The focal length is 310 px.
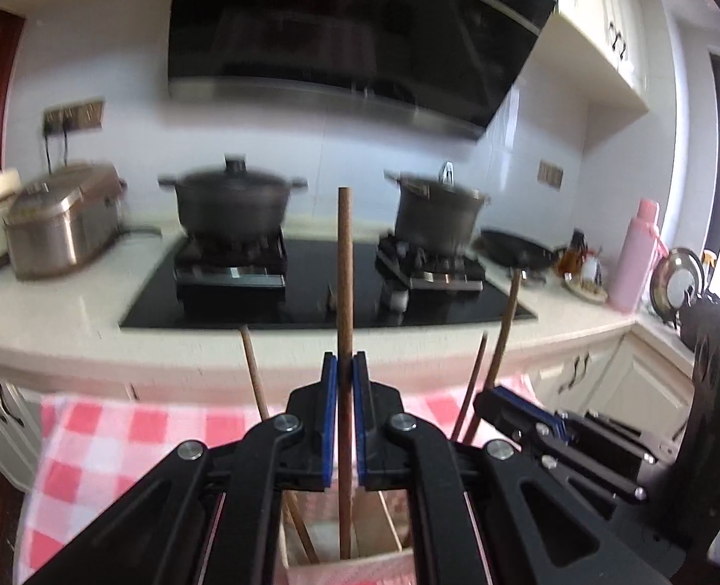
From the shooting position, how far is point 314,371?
0.384 metres

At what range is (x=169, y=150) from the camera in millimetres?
676

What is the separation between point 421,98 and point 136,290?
2.636 ft

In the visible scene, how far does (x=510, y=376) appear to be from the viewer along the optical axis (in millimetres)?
573

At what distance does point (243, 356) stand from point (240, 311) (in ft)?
0.349

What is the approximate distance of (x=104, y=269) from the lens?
488 millimetres

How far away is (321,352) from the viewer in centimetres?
41.1

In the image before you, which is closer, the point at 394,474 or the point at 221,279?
the point at 394,474

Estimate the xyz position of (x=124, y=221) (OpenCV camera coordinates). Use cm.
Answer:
(-68.5, -20.6, 70.1)

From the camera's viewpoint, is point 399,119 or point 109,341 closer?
point 109,341

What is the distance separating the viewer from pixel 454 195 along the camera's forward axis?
1.974ft

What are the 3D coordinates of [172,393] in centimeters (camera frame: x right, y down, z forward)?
(-25.5, 14.0, 35.5)

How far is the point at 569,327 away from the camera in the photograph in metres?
0.611

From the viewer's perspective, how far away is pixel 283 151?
787mm

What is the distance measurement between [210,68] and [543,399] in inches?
47.47

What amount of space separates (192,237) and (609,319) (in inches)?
42.92

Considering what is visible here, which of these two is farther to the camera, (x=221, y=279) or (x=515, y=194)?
(x=515, y=194)
